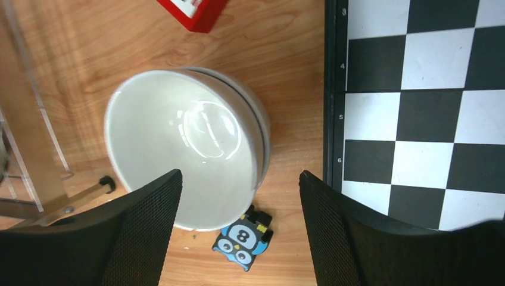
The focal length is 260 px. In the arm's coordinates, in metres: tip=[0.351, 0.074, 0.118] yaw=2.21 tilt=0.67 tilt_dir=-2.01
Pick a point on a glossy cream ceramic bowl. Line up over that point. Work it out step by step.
Glossy cream ceramic bowl: at (184, 125)
Spot straight below the gripper: (280, 134)
Error right in the picture ≈ -0.074 m
Error up in the picture ≈ 0.013 m
Picture right, in the arm's axes = (cos(yaw), sin(yaw)) = (cos(2.21), sin(2.21)) = (-0.597, 0.803)
Picture up, in the arm's axes = (-sin(yaw), cos(yaw)) = (-0.803, -0.597)
Move = error right * picture right + error up * picture up = -0.074 * (-0.597, 0.803) + 0.013 * (-0.803, -0.597) = (0.034, -0.067) m
Goal = tip + move = (0.351, 0.074) + (0.034, -0.067) = (0.385, 0.007) m
Distance to move = sqrt(0.034^2 + (-0.067)^2) = 0.075 m
Lined up already (within 0.02 m)? 0.075 >= 0.02, so no
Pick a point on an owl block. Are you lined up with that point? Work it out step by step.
Owl block: at (242, 241)
Spot straight below the gripper: (280, 134)
Error right in the picture ≈ -0.034 m
Error up in the picture ≈ -0.114 m
Picture right, in the arm's axes = (cos(yaw), sin(yaw)) = (cos(2.21), sin(2.21)) = (-0.597, 0.803)
Picture up, in the arm's axes = (-sin(yaw), cos(yaw)) = (-0.803, -0.597)
Move = error right * picture right + error up * picture up = -0.034 * (-0.597, 0.803) + (-0.114) * (-0.803, -0.597) = (0.112, 0.041) m
Goal = tip + move = (0.351, 0.074) + (0.112, 0.041) = (0.463, 0.115) m
Distance to move = sqrt(0.112^2 + 0.041^2) = 0.119 m
Lined up (within 0.02 m)? 0.119 >= 0.02, so no
